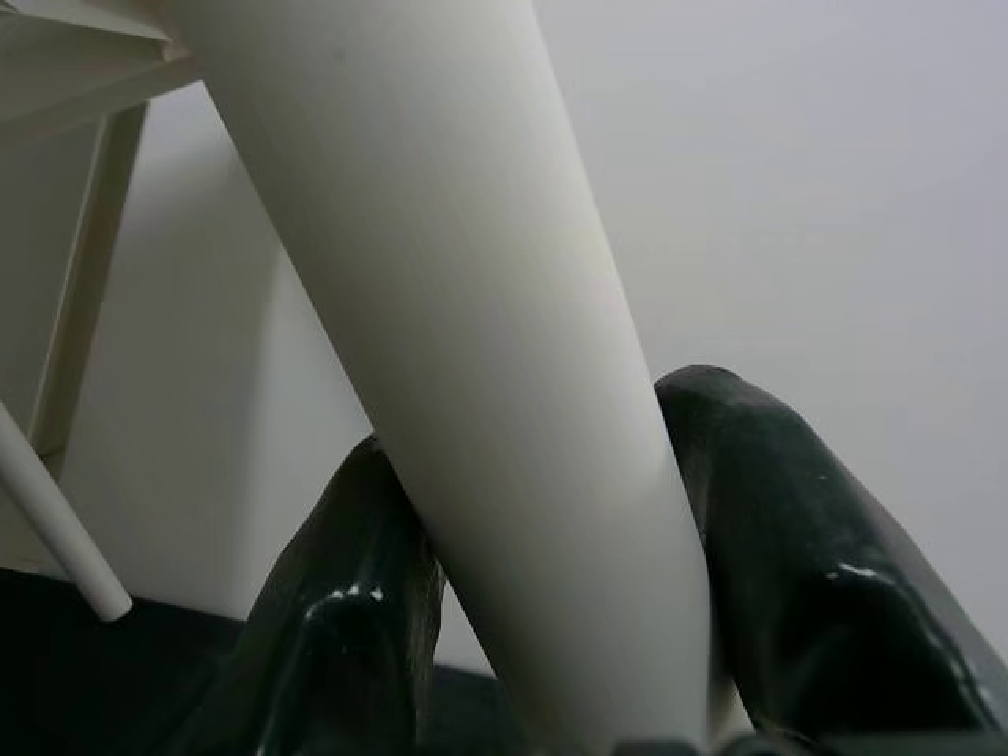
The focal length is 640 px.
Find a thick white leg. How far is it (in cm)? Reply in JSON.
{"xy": [400, 129], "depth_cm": 5.6}
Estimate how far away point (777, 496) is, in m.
0.061
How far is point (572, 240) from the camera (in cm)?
6.3
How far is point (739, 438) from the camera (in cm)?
6.7
